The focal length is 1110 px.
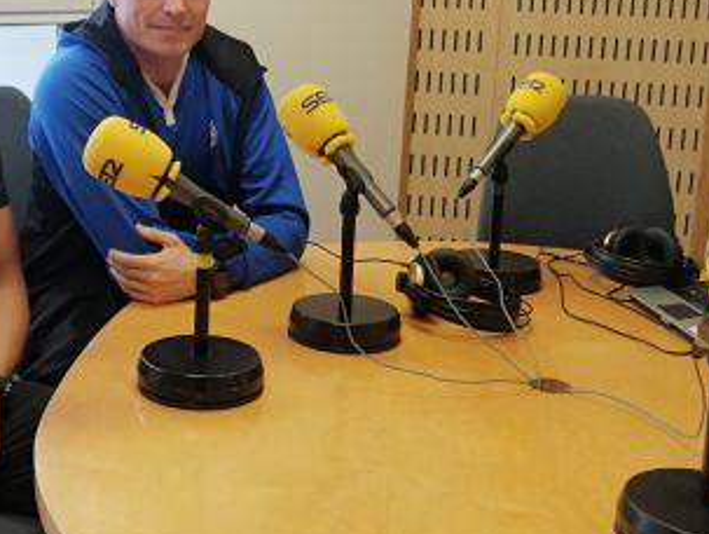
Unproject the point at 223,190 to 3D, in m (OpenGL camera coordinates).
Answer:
(-0.27, 0.16, -2.26)

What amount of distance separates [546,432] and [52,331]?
0.98 metres

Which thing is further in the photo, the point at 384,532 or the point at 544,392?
the point at 544,392

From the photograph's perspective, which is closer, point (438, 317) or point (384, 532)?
point (384, 532)

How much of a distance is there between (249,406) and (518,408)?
1.18 ft

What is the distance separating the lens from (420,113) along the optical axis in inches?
131

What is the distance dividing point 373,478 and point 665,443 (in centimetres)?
39

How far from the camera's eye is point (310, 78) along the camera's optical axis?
3221 mm

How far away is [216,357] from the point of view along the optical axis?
1.52 m

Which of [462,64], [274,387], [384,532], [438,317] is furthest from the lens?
[462,64]

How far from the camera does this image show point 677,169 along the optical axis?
10.8 feet

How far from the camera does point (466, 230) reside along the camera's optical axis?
3.35 meters

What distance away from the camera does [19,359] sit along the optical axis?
6.48ft

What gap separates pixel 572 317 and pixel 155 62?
904 mm

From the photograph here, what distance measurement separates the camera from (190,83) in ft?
7.12

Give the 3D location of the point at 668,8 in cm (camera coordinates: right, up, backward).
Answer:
(87, 72, -318)

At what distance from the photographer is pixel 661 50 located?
126 inches

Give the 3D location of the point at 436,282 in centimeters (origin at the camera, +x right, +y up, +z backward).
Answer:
(13, -2, -190)

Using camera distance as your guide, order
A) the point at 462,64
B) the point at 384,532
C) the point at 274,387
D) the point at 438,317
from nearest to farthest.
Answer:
the point at 384,532
the point at 274,387
the point at 438,317
the point at 462,64

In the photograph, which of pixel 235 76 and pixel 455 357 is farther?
pixel 235 76

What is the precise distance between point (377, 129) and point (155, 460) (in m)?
2.13

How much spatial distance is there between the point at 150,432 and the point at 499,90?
7.04 ft

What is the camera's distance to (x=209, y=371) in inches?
57.6
